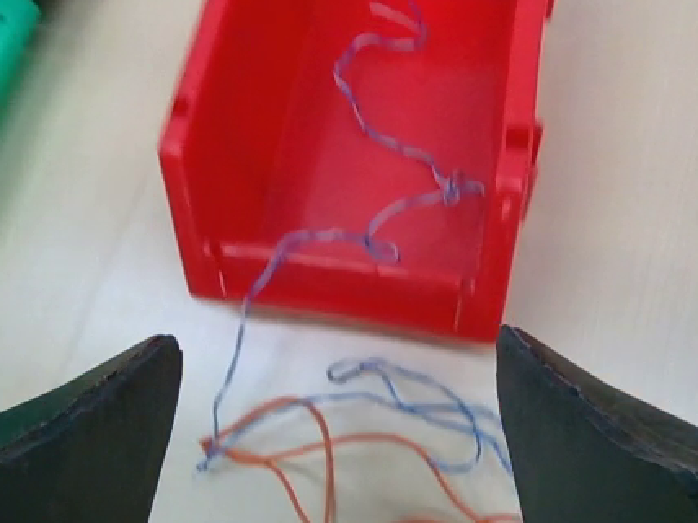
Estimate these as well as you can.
Of the two, the spot at pixel (214, 276) and the spot at pixel (136, 517), the farther is the spot at pixel (214, 276).
From the viewpoint of this photo, the spot at pixel (326, 380) is 26.3cm away.
From the lens, the spot at pixel (10, 492) is about 7.8cm away.
The real-world distance between the spot at pixel (214, 276) and the spot at pixel (281, 492) is approximately 9.0cm.
